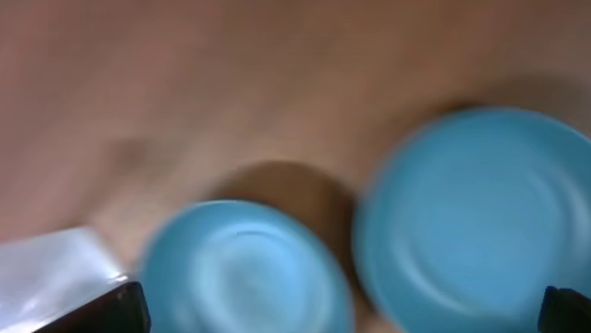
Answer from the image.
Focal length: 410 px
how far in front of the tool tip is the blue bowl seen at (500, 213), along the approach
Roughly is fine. 22 cm.
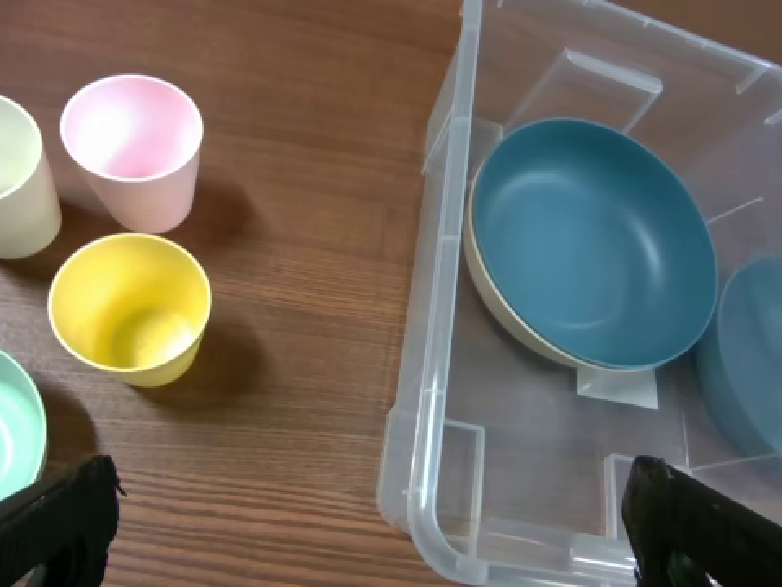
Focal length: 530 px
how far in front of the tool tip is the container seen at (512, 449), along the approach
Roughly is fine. 22 cm.
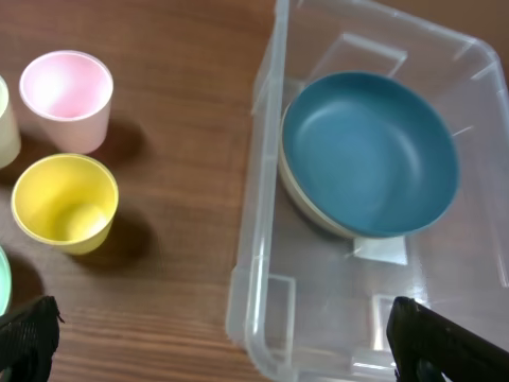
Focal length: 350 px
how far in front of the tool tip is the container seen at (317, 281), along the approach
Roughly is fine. 23 cm.
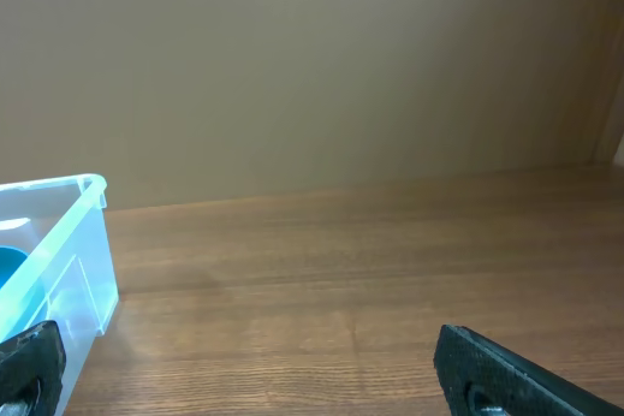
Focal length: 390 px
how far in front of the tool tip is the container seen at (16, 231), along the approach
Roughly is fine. 28 cm.
